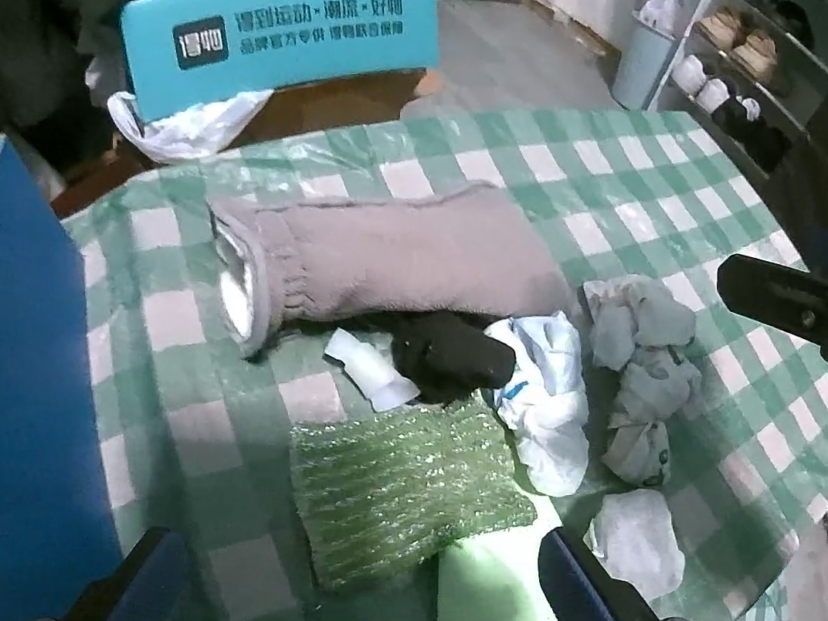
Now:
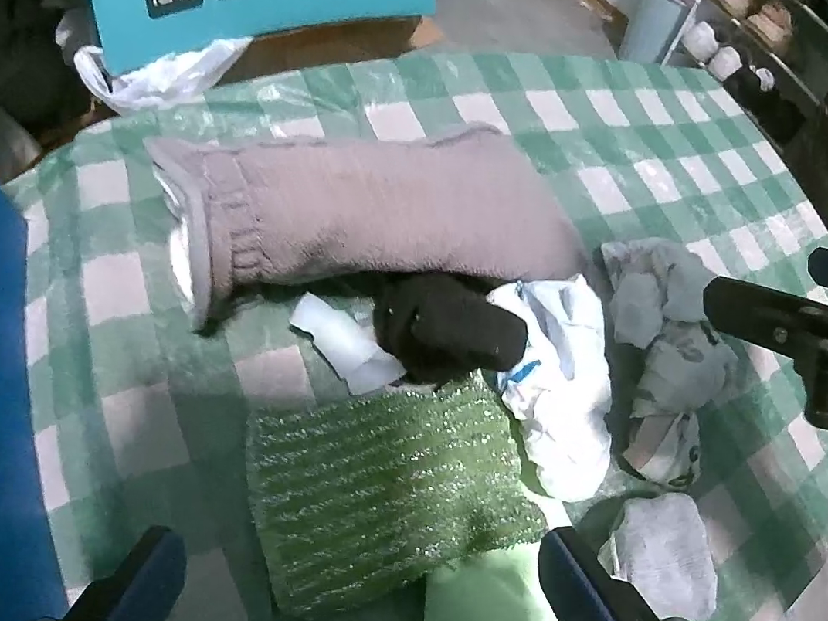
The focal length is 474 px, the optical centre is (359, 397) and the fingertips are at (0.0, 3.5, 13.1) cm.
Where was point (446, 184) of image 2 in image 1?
[451, 237]
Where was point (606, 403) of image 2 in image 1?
[584, 415]
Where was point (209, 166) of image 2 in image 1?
[261, 223]
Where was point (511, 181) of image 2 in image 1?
[506, 232]
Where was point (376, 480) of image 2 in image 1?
[398, 477]
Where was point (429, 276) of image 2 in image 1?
[438, 314]
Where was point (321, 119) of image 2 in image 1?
[343, 176]
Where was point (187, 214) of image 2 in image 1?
[250, 263]
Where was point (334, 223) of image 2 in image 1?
[364, 272]
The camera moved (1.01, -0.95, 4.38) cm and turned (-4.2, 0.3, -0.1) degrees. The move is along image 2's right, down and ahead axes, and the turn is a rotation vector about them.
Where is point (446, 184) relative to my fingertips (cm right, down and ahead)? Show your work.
Match in image 1: (451, 237)
Lens distortion: too large to triangulate
Depth ≈ 17.6 cm
Right of the camera ≈ 3.5 cm
Down from the camera ≈ -8.6 cm
Offset = (right, down, depth) - fingertips = (3.5, -8.6, 17.6) - (0.0, 3.5, 13.1) = (3.5, -12.1, 4.5) cm
If I closed now, would that point be between the fingertips? no
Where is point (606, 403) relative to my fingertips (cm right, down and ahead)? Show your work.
Match in image 1: (584, 415)
Lens distortion: too large to triangulate
Depth ≈ 17.6 cm
Right of the camera ≈ 10.2 cm
Down from the camera ≈ 0.3 cm
Offset = (right, down, depth) - fingertips = (10.2, 0.3, 17.6) - (0.0, 3.5, 13.1) = (10.2, -3.2, 4.5) cm
If I closed now, would that point be between the fingertips? no
